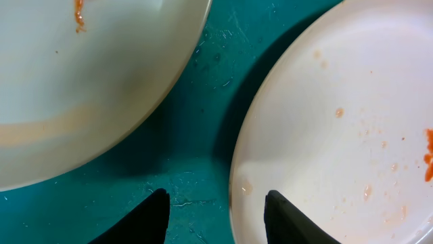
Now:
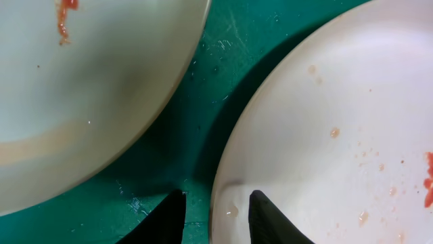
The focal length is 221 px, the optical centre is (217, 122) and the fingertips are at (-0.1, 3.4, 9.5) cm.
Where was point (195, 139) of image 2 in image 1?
[199, 121]
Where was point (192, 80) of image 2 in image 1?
[195, 67]
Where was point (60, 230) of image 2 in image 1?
[73, 206]
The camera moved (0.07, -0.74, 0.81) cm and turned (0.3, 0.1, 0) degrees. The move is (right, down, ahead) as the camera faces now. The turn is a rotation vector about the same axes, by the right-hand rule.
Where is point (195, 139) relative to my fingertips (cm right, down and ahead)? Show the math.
Match in image 1: (199, 121)
Lens distortion: small
Without the rotation = (199, 121) rotated by (-0.3, -0.1, 0) degrees = (199, 122)
Parallax in y = 122 - 139 = -17 px
Pixels from centre = 122 - 122 = 0 px
Depth = (focal length × move down - pixels from centre × move ahead) / parallax = (221 × (-0.74) - 0 × 0.81) / (-17) = (-163.54 - 0) / (-17) = -163.54 / (-17) = 9.6 cm
Right of the camera = (x - centre x) × depth / focal length = (195 - 217) × 9.6 / 221 = -1.0 cm
Down from the camera = (y - centre y) × depth / focal length = (139 - 122) × 9.6 / 221 = 0.7 cm
From the fingertips = (right, down, depth) - fingertips = (-1.0, 0.7, 9.6) - (-0.1, 3.4, 9.5) = (-0.9, -2.7, 0.1) cm
Is that point where the fingertips would close? no
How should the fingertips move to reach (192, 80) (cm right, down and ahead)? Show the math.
Match in image 1: (195, 67)
Lens distortion: small
Without the rotation = (195, 67) rotated by (-0.3, -0.1, 0) degrees = (195, 68)
Parallax in y = 68 - 80 = -12 px
Pixels from centre = 68 - 122 = -54 px
Depth = (focal length × move down - pixels from centre × move ahead) / parallax = (221 × (-0.74) - (-54) × 0.81) / (-12) = (-163.54 - (-43.74)) / (-12) = -119.8 / (-12) = 10.0 cm
Right of the camera = (x - centre x) × depth / focal length = (192 - 217) × 10.0 / 221 = -1.1 cm
Down from the camera = (y - centre y) × depth / focal length = (80 - 122) × 10.0 / 221 = -1.9 cm
From the fingertips = (right, down, depth) - fingertips = (-1.1, -1.9, 10.0) - (-0.1, 3.4, 9.5) = (-1.0, -5.3, 0.5) cm
Is that point where the fingertips would close? no
